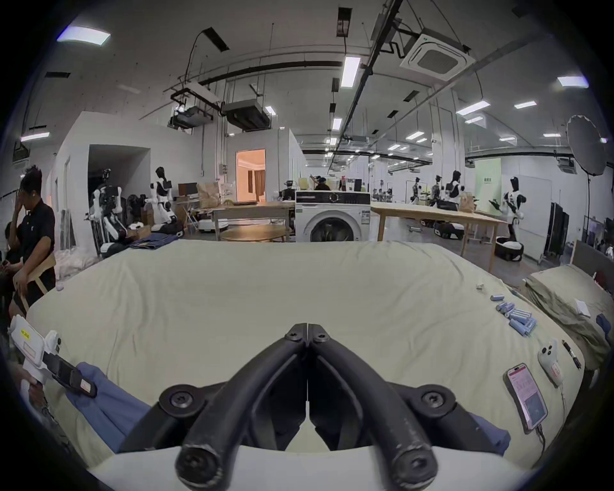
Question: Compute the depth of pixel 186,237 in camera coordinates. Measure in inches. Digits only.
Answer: 127.5

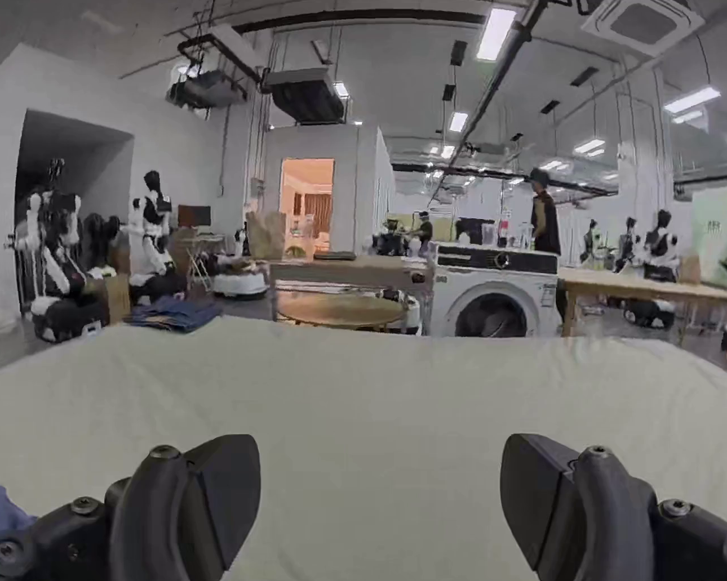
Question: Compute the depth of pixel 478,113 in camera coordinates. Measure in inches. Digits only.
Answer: 229.6

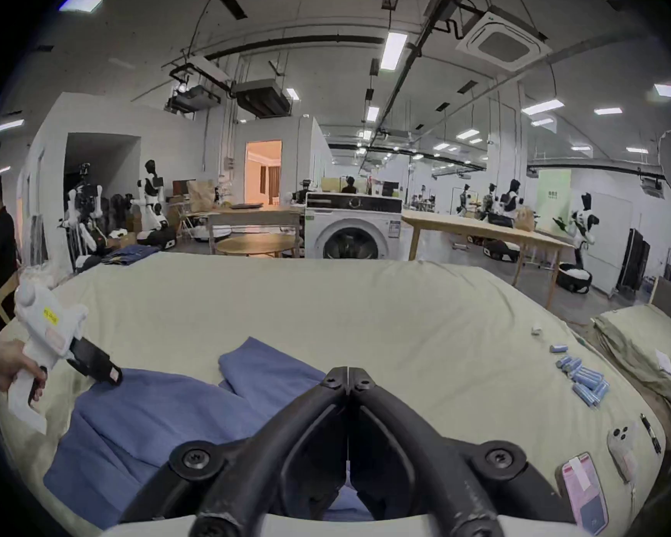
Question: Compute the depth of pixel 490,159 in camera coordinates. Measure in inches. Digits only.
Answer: 189.8

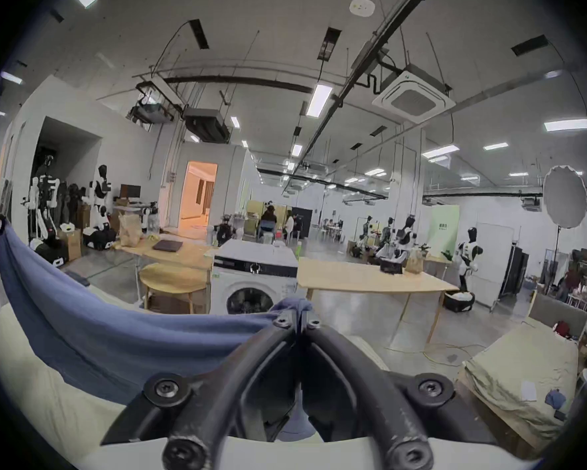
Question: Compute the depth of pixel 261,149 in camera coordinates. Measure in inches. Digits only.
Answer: 311.5

